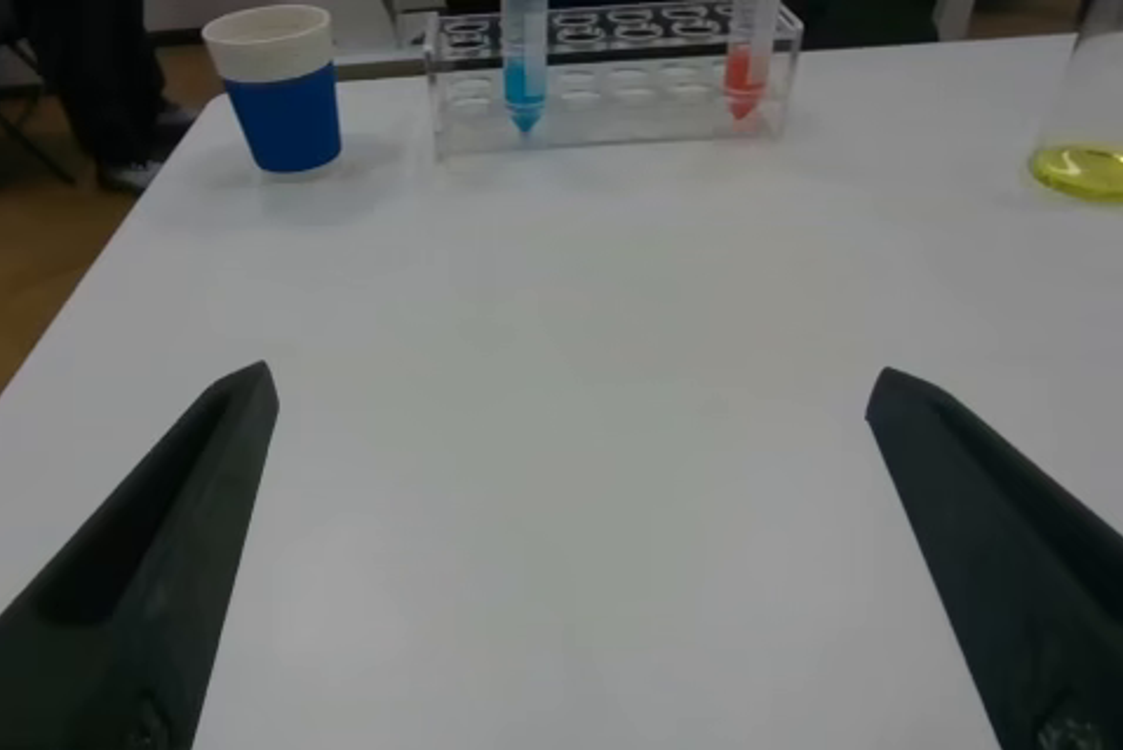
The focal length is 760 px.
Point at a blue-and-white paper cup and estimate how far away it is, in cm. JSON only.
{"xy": [283, 137], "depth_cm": 48.3}
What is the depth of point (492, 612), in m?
0.26
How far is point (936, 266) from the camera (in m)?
0.39
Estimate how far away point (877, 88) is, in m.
0.57
